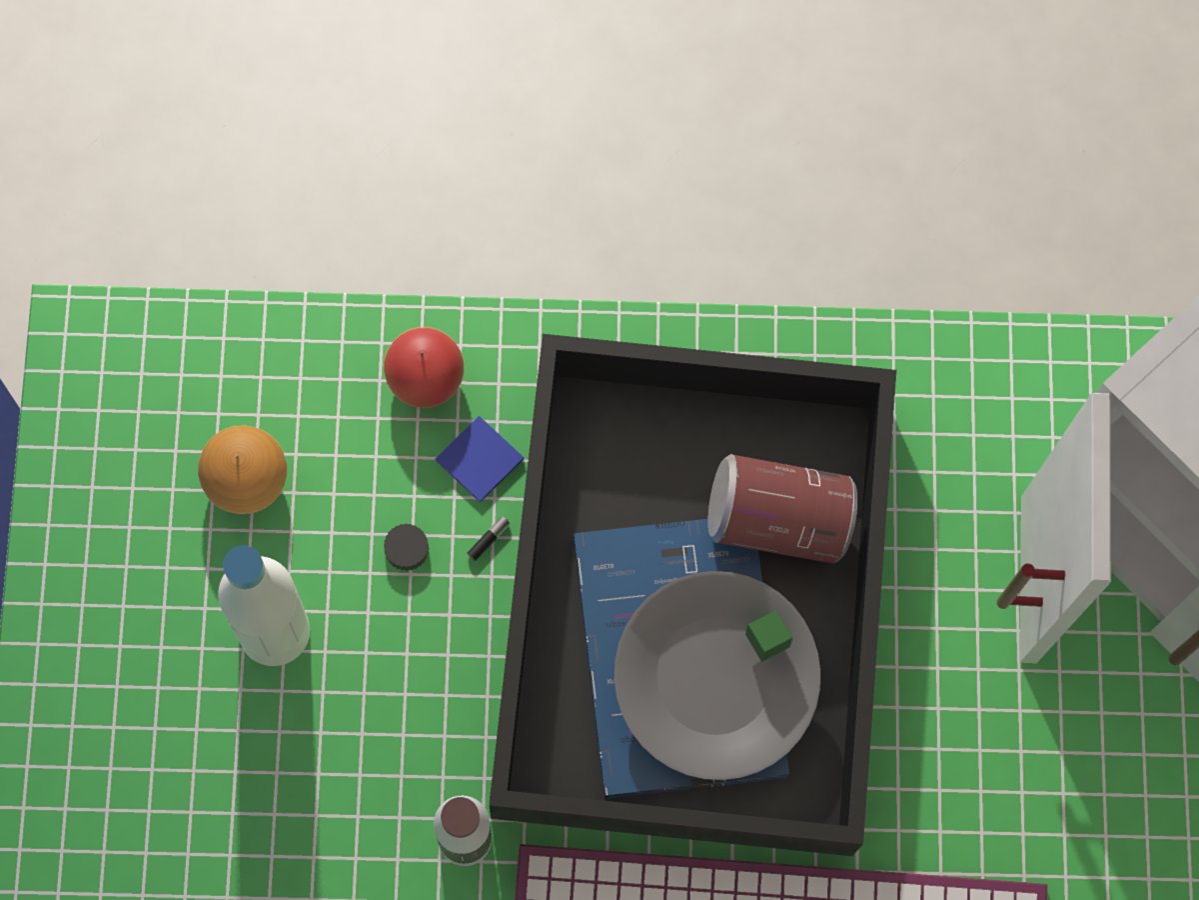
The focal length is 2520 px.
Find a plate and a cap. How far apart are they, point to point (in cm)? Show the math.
Plate: at (714, 677), depth ≈ 208.1 cm
Cap: at (406, 547), depth ≈ 212.9 cm
Difference in the image plane ≈ 27.9 cm
Depth difference = 212.9 − 208.1 = 4.8 cm
Distance = √(difference in the image plane² + depth difference²) = √(27.9² + 4.8²) = 28.3 cm
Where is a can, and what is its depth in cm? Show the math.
Location: (782, 509)
Edge pixels: (710, 496), (855, 522)
Apparent size = √((855 − 710)² + (522 − 496)²) = 147 px
True size ≈ 12.2 cm
Distance from the camera = focal length × true size / apparent size = 2520 × 12.2 / 147 = 209.1 cm
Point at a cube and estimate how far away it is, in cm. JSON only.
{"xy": [768, 635], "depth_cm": 205.0}
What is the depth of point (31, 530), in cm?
214.2
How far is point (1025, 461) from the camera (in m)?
2.18
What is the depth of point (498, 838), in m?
2.08
